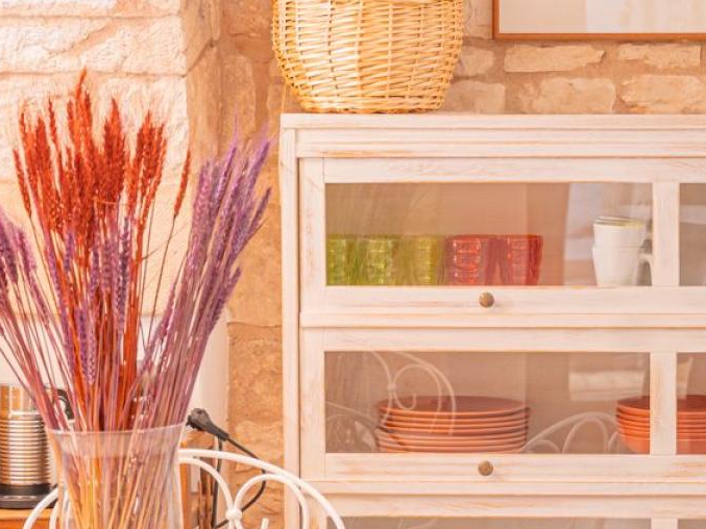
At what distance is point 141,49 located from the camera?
360cm

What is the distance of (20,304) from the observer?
231cm

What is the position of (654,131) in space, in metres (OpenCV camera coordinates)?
(0.59, -0.26, 3.50)

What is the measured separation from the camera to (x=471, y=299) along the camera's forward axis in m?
3.56

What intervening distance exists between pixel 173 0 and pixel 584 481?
123 cm

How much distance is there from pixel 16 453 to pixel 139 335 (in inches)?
45.9

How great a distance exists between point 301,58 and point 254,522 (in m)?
1.05

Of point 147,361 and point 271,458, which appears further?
point 271,458

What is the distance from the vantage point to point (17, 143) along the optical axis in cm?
357

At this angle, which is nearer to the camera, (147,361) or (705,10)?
(147,361)

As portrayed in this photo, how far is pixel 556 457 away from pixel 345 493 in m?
0.42

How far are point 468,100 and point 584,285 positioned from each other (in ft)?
1.86

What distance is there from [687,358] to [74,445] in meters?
1.54

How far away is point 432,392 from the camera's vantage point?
3.59 m

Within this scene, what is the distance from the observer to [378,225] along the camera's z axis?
3.60m

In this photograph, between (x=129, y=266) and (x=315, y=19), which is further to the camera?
(x=315, y=19)

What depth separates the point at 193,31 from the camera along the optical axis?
3.67m

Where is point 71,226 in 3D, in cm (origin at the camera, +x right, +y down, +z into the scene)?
(-34, -4, 225)

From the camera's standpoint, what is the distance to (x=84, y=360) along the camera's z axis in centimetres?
232

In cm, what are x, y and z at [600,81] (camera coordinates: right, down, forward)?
(53, -40, 388)

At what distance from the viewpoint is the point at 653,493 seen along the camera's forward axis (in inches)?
138
